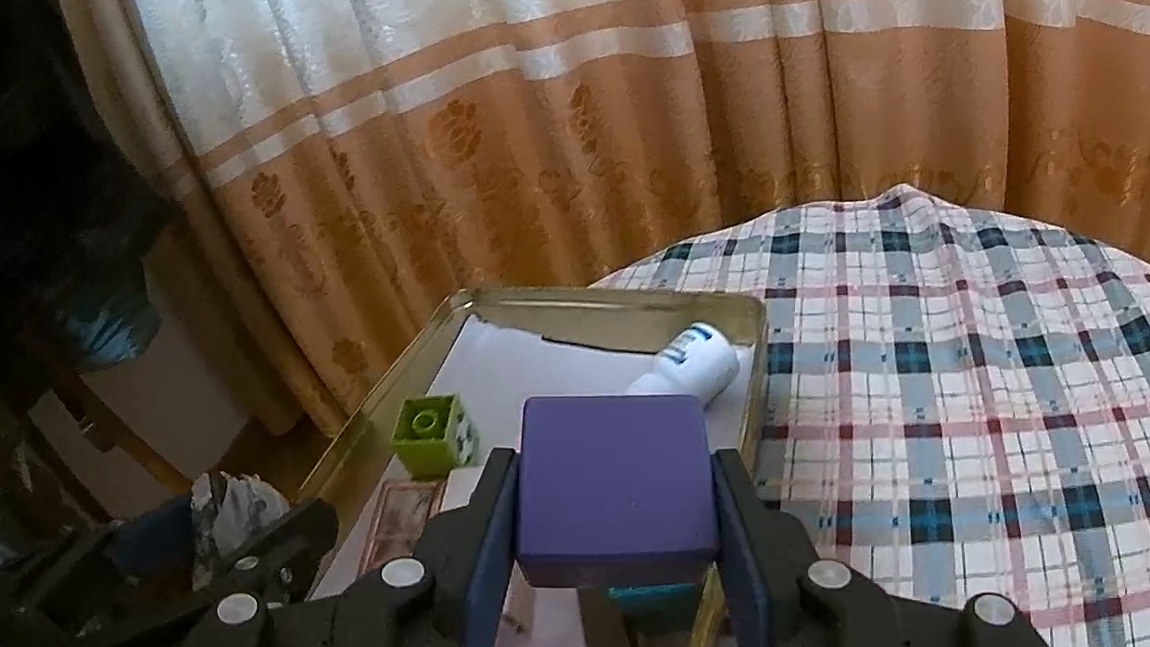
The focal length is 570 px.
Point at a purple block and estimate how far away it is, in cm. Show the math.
Pixel: (616, 504)
Endpoints: (519, 492), (712, 489)
Span in the image = √((712 - 519)² + (492 - 489)²) = 193 px
True span ≈ 3.8 cm
Distance from the camera = focal length · true span / span in the image = 570 · 3.8 / 193 = 11.2 cm
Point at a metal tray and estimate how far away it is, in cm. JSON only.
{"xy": [622, 320], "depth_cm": 33.3}
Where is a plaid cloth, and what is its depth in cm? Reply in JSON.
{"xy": [1003, 404], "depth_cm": 24.8}
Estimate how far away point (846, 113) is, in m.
0.510
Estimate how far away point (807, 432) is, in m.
0.278
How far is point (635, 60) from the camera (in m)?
0.578
